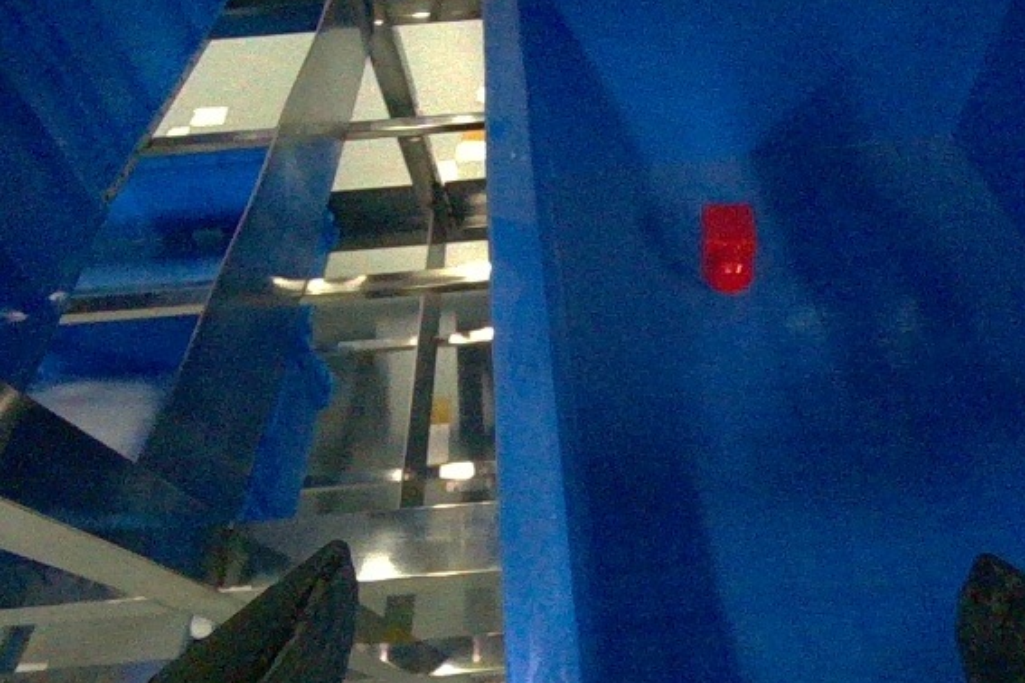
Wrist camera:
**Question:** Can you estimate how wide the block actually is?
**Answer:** 1.4 in

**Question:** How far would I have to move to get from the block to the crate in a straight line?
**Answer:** 12.0 in

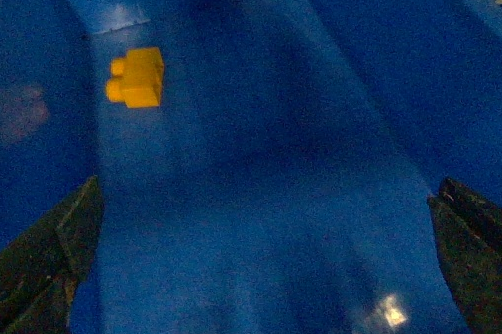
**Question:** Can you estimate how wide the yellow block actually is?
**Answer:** 2.3 in

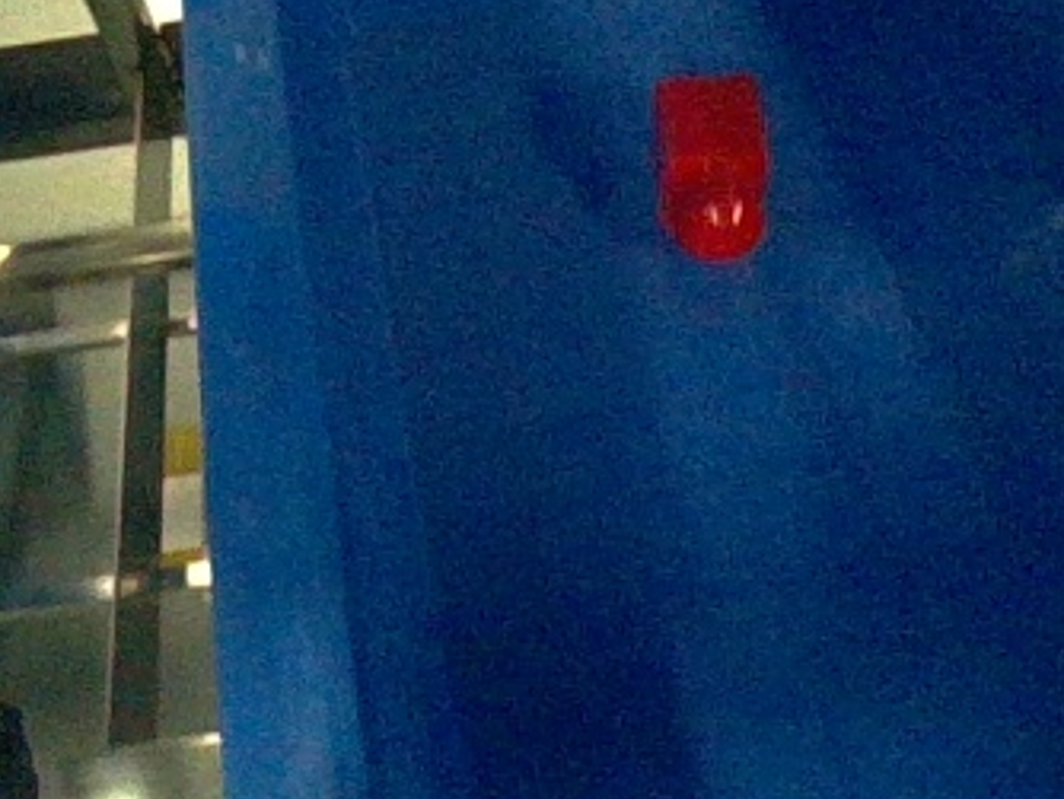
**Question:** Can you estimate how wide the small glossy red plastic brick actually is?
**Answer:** 1.4 in

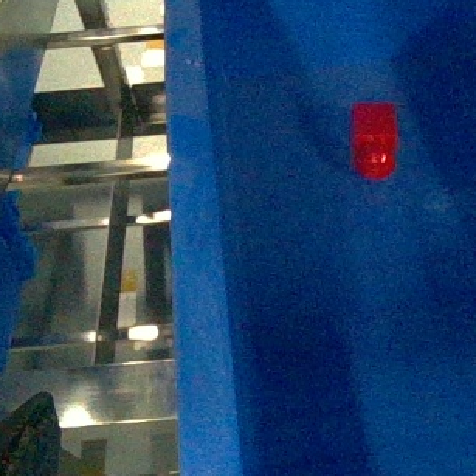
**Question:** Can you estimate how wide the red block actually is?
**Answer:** 1.4 in

